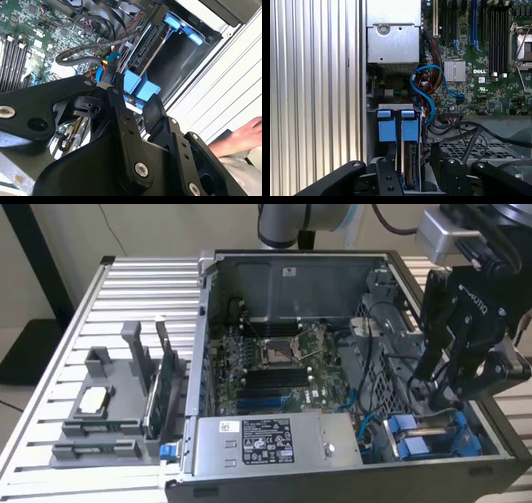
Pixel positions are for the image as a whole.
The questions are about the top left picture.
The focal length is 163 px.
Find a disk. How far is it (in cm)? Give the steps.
Location: (141, 87)
Endpoints: (136, 96), (151, 82)
Span in pixels = √((151 − 136)² + (96 − 82)²) = 21 px
True span ≈ 2.7 cm
Distance from the camera = focal length × true span / span in pixels = 163 × 2.7 / 21 = 21.0 cm
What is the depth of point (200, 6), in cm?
14.6
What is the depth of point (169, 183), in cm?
7.4
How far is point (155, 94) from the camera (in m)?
0.156
